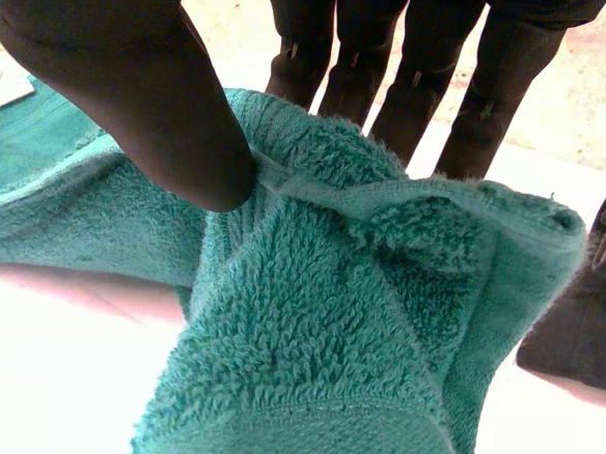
Going straight from the spot at [588, 106] to the dark cloth seen at [595, 316] covers 41.3 centimeters.
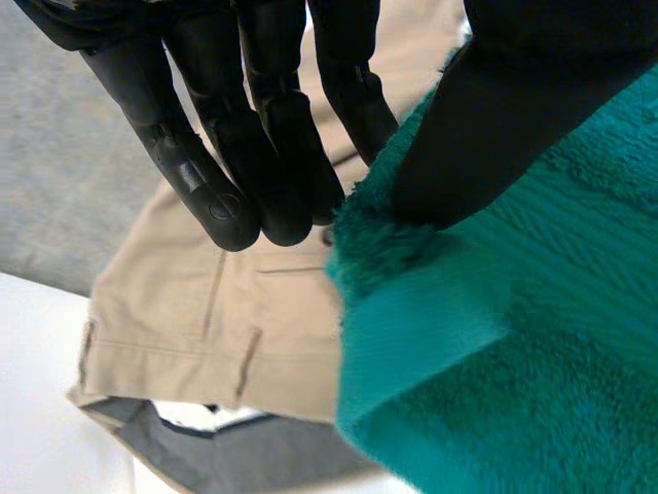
Going straight from the spot at [242, 120] to the spot at [126, 418] covers 33.3 centimeters.
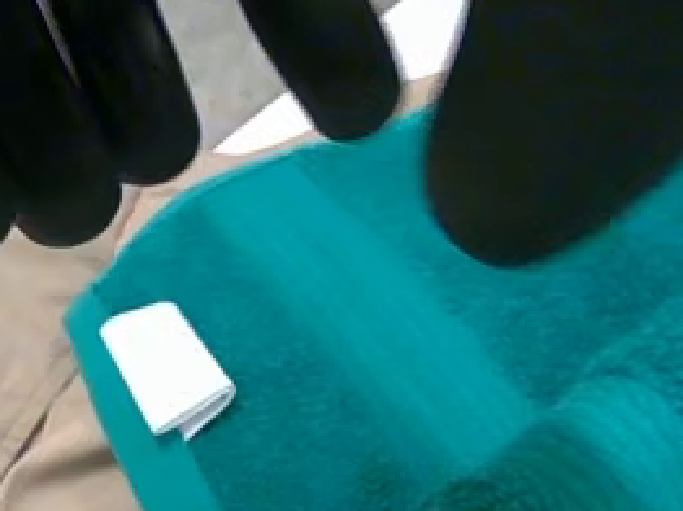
Going straight from the spot at [42, 483] to the spot at [37, 328] covers 7.0 centimeters.
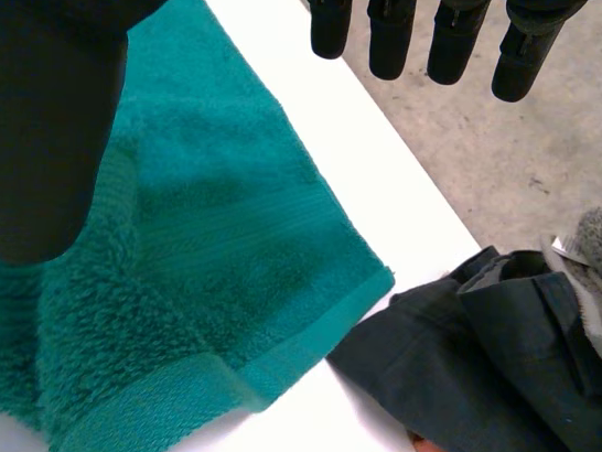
Going straight from the spot at [457, 357] to the spot at [442, 329] covers 2.1 centimeters.
